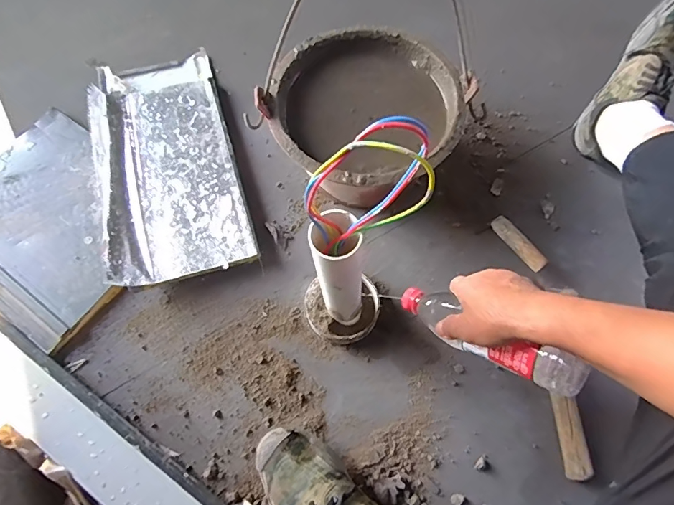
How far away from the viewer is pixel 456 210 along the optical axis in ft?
2.452

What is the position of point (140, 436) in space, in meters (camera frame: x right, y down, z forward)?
(-0.287, 0.269, 0.642)

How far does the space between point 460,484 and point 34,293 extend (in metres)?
0.711

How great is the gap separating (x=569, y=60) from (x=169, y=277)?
2.869 feet

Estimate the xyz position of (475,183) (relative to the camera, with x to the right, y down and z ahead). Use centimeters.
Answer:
(24.1, -12.0, 76.7)

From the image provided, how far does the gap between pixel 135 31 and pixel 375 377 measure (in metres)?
0.847

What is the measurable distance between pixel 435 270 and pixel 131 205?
1.673 feet

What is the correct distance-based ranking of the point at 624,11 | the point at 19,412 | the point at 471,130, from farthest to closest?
the point at 624,11
the point at 471,130
the point at 19,412

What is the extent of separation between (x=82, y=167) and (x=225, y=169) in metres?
0.262

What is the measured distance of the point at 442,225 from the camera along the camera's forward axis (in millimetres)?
743

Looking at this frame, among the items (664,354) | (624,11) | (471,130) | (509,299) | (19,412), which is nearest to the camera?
(664,354)

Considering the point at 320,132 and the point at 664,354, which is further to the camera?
the point at 320,132

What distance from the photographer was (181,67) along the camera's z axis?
2.820 ft

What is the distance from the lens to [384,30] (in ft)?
2.268

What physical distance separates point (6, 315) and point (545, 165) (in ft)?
3.053

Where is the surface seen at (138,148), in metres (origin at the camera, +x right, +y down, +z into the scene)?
(-0.341, -0.179, 0.759)

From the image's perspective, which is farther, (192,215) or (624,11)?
(624,11)

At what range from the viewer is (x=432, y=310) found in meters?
0.583

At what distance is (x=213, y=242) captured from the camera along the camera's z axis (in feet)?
2.323

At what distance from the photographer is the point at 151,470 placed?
2.032 feet

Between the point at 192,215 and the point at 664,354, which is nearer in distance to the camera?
the point at 664,354

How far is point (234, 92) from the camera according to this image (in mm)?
850

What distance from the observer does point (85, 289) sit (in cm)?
70.0
